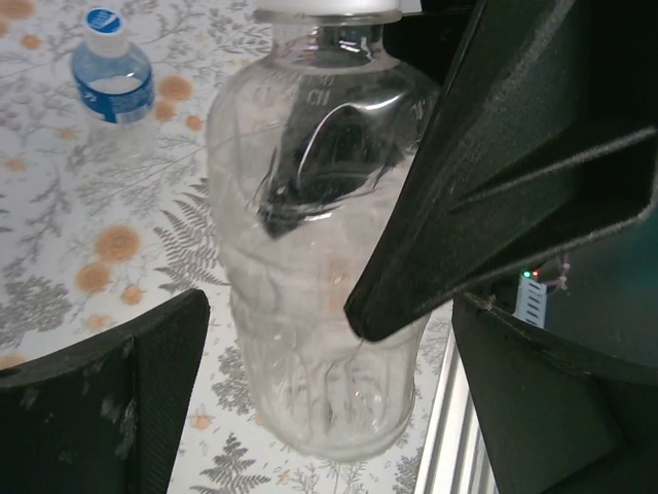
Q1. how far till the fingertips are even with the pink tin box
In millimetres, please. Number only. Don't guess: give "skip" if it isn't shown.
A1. skip

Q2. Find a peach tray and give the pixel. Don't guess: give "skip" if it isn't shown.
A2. skip

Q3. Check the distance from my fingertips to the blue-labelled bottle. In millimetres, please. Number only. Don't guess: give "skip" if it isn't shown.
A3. 305

